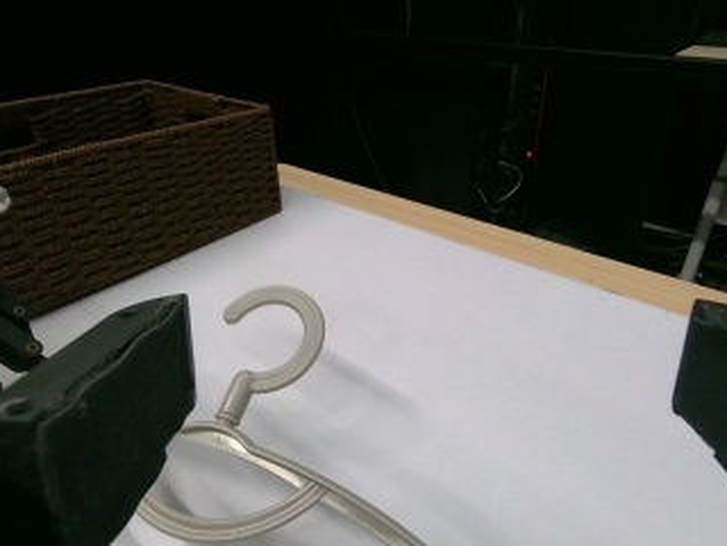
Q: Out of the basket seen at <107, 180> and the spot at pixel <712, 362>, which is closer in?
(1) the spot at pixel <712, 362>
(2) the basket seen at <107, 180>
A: 1
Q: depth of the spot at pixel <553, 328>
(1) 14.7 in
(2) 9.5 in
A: 1
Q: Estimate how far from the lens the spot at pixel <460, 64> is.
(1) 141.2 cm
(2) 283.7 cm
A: 1
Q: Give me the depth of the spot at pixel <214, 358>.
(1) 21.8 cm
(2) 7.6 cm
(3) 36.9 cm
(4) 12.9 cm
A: 3
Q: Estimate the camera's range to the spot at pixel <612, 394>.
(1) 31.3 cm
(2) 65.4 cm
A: 1
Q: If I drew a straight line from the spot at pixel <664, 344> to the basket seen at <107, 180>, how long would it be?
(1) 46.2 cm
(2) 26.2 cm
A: 1
